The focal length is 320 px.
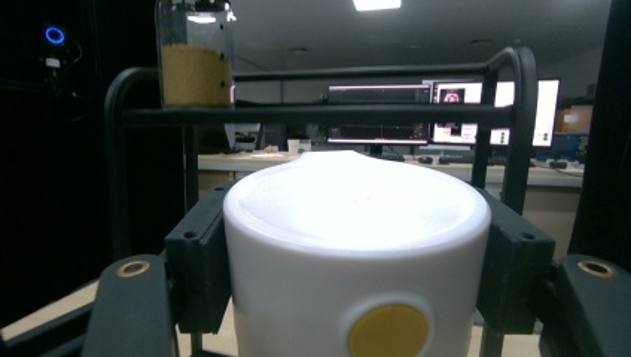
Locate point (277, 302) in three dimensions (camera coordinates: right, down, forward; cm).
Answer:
(-0.8, 2.5, 6.7)

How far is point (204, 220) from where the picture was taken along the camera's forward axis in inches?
3.18

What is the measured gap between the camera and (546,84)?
164.7 cm

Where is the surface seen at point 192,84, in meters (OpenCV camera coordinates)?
(-0.091, -0.071, 0.241)

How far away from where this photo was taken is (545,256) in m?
0.071

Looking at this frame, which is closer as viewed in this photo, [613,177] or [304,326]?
[304,326]

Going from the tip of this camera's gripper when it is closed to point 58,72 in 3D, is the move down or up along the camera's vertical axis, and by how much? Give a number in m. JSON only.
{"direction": "up", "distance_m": 0.381}

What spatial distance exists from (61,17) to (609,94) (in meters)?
1.939

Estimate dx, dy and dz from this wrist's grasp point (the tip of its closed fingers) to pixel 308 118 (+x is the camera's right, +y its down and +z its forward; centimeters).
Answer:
(-1.3, -4.8, 10.6)

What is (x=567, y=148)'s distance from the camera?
1.696 metres

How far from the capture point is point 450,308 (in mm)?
67

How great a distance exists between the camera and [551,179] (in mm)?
1265

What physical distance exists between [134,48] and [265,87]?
4604 millimetres

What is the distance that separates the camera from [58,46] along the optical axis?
3.679 ft

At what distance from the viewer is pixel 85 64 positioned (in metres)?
1.229

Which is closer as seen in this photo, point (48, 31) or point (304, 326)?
point (304, 326)

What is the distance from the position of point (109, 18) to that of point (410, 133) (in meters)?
1.576

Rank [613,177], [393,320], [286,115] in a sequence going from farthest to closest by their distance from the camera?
1. [613,177]
2. [286,115]
3. [393,320]

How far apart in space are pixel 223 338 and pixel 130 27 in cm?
137.5

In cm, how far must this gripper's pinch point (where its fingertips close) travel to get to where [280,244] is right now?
5.1

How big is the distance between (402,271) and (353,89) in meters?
1.999

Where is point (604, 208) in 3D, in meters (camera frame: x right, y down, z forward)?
(1.000, 0.101, 1.112)

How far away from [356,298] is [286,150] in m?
2.122

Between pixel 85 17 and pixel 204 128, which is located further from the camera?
pixel 204 128

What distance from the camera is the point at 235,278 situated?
3.02 inches

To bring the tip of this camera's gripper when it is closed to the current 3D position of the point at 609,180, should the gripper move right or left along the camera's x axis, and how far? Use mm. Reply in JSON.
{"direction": "right", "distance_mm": 988}

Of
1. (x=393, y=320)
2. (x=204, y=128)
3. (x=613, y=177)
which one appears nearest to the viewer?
(x=393, y=320)
